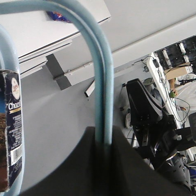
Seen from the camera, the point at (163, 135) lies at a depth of 33.5 cm.
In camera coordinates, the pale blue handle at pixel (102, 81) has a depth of 9.4 cm.
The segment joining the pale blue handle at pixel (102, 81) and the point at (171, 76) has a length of 219.1 cm.
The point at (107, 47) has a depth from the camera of 9.1 cm.
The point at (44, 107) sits 148.7 cm from the camera.
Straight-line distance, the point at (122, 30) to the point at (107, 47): 129.0 cm.
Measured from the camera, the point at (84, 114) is 189.2 cm away.
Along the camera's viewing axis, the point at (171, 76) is 212.7 cm out.
